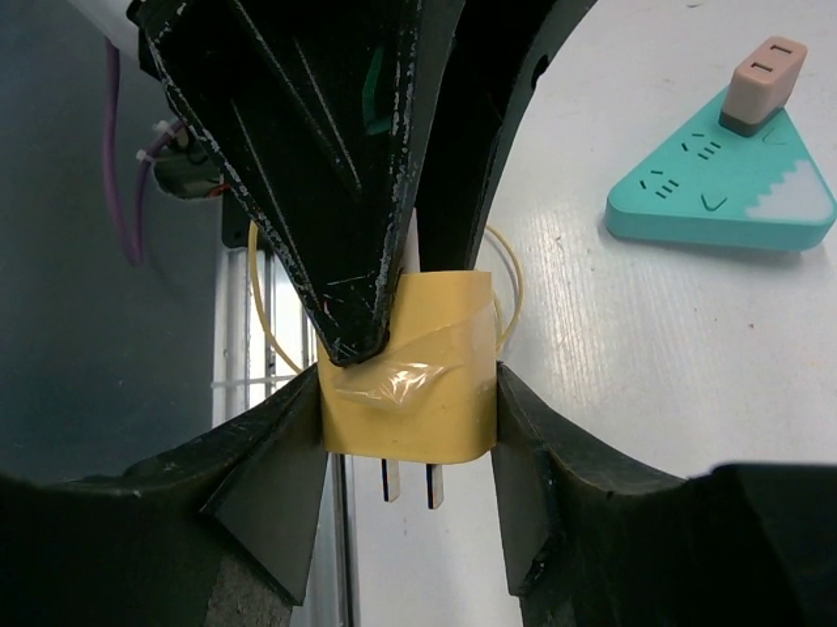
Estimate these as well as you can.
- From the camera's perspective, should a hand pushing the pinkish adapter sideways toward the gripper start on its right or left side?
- Right
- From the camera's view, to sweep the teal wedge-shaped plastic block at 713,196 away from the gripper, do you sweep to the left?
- No
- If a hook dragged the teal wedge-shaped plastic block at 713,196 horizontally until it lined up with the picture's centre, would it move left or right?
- Left
